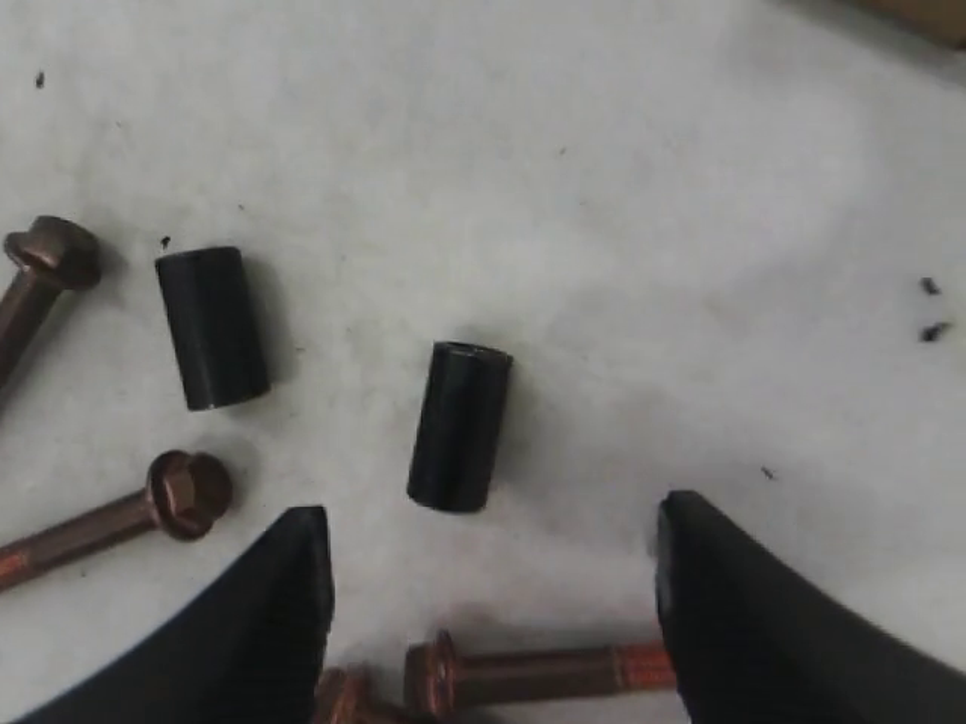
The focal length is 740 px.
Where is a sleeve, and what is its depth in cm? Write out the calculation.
Position in the image: (461, 427)
Endpoints: (442, 512), (476, 346)
Apparent span = sqrt((476 - 442)^2 + (512 - 346)^2) = 169 px
Actual span ≈ 3.5 cm
Depth = focal length * actual span / apparent span = 740 * 3.5 / 169 = 15.3 cm
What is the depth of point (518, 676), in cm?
15.9
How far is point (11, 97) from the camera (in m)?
0.169
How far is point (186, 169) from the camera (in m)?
0.167
